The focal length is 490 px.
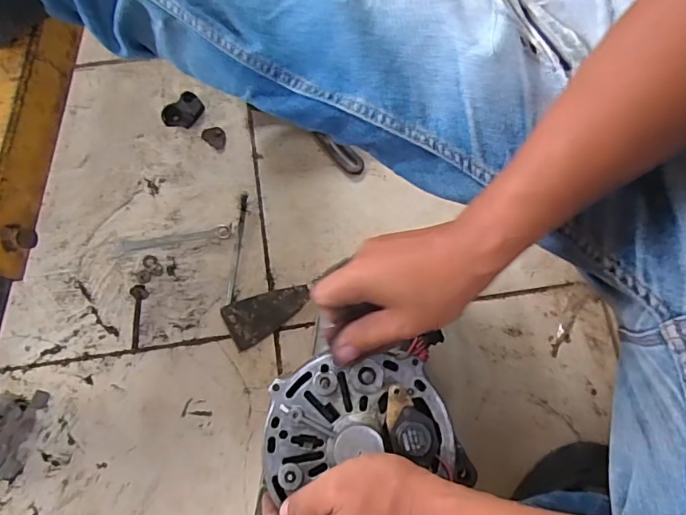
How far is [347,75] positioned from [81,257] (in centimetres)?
42.6

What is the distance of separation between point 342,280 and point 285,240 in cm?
31.2

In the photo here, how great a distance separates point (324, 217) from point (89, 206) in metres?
0.300

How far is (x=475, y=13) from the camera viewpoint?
35.1cm

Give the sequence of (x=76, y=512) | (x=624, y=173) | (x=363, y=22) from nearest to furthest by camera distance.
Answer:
(x=624, y=173) < (x=363, y=22) < (x=76, y=512)

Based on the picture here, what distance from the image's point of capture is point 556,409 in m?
0.583

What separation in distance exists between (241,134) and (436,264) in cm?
44.1

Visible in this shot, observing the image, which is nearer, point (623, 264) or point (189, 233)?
point (623, 264)

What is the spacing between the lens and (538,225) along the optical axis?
291mm

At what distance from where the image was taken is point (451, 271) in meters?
0.304

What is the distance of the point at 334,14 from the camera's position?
37.6 cm

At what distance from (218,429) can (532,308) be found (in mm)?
404

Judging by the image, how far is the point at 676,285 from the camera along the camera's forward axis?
0.980 ft

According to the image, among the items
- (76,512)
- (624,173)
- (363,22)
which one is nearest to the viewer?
(624,173)

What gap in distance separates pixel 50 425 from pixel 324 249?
380 millimetres

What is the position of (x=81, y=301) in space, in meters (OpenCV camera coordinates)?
(-0.321, 0.054, 0.607)

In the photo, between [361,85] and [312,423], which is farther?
[361,85]

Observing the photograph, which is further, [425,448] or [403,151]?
[403,151]

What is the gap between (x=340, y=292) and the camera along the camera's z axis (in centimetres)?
33.0

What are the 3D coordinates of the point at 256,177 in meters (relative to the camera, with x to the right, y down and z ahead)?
(-0.114, -0.106, 0.651)

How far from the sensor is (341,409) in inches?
13.92

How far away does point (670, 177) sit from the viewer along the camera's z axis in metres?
0.304

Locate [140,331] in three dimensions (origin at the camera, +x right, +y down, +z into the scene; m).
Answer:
(-0.247, 0.090, 0.601)
